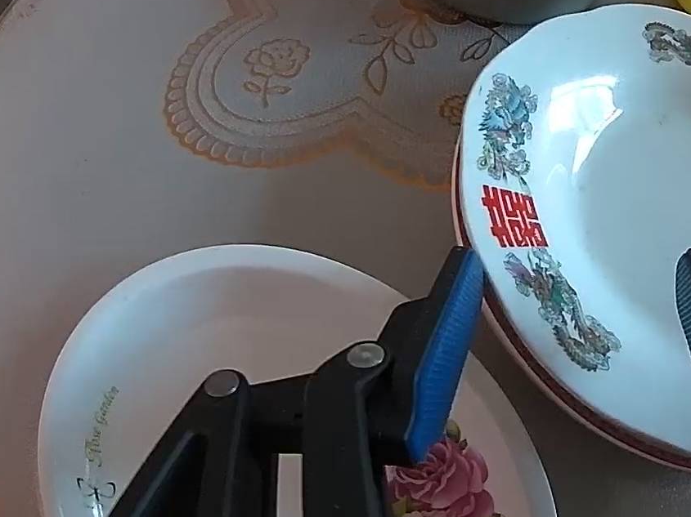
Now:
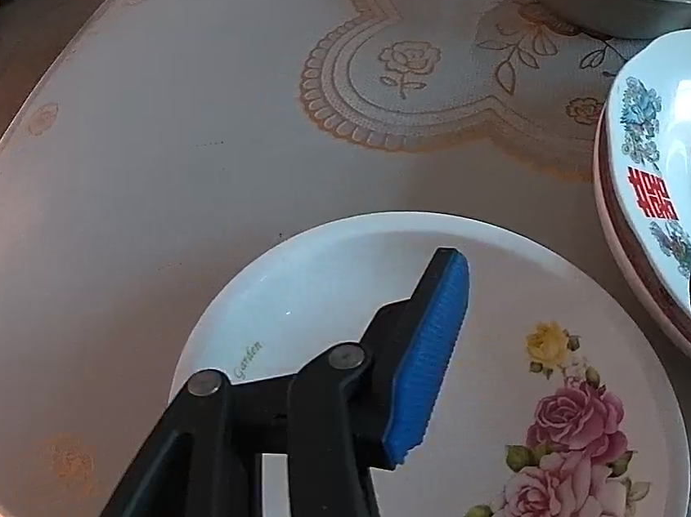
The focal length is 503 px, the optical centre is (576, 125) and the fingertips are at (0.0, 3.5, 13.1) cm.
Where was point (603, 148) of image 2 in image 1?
[459, 162]
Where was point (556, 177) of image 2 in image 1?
[423, 189]
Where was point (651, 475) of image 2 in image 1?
out of view
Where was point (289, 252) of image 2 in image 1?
[130, 291]
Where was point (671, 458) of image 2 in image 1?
out of view
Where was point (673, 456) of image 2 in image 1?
out of view
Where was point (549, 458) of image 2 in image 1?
out of view
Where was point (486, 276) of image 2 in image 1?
[316, 315]
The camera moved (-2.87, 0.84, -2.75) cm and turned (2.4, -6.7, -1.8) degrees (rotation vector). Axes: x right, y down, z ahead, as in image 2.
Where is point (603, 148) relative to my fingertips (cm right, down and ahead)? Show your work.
Same point in image 1: (459, 162)
Lens distortion: small
Corrected for the turn = (459, 162) rotated by (-2.4, 6.7, 1.8) degrees = (518, 180)
Parallax in x = 518 − 603 = -85 px
Pixels from centre = 518 − 576 = -58 px
Depth = (focal length × move right − pixels from centre × move ahead) / parallax = (503 × (-2.87) − (-58) × (-2.75)) / (-85) = (-1443.61 − 159.5) / (-85) = -1603.11 / (-85) = 18.9 cm
Right of the camera = (x − centre x) × depth / focal length = (603 − 576) × 18.9 / 503 = 1.0 cm
Down from the camera = (y − centre y) × depth / focal length = (148 − 125) × 18.9 / 503 = 0.9 cm
Offset = (right, down, depth) − fingertips = (1.0, 0.9, 18.9) − (0.0, 3.5, 13.1) = (1.0, -2.6, 5.8) cm
Between the fingers? no
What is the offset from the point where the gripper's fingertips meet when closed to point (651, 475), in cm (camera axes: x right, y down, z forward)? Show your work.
Same point in image 1: out of view, so can't triangulate
Estimated depth ≈ 11.5 cm
Right of the camera ≈ 2.1 cm
Down from the camera ≈ 9.8 cm
Offset = (right, down, depth) − fingertips = (2.1, 9.8, 11.5) − (0.0, 3.5, 13.1) = (2.1, 6.3, -1.6) cm
Between the fingers? no
